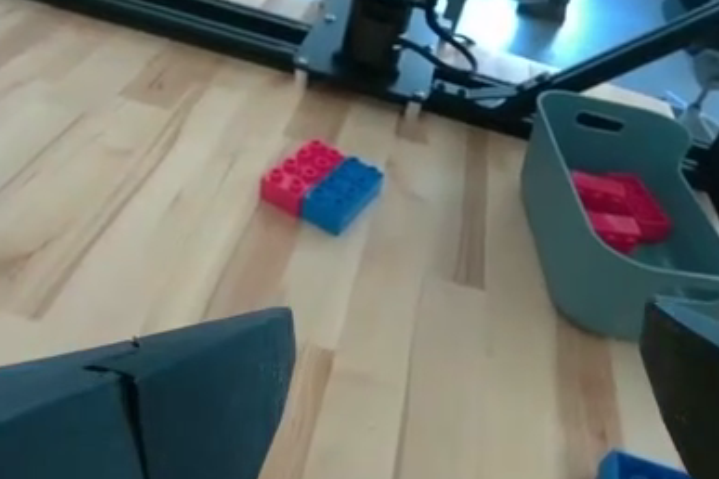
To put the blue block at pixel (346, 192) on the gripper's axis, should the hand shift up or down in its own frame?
Move the gripper down.
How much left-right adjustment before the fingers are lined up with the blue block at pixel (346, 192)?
It comes to 5.7 cm to the left.
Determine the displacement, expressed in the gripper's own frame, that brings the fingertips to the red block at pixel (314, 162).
It's 8.2 cm to the left, 5.0 cm down and 32.7 cm forward in the gripper's frame.
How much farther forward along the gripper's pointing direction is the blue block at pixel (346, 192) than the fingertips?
The blue block at pixel (346, 192): 30.5 cm.
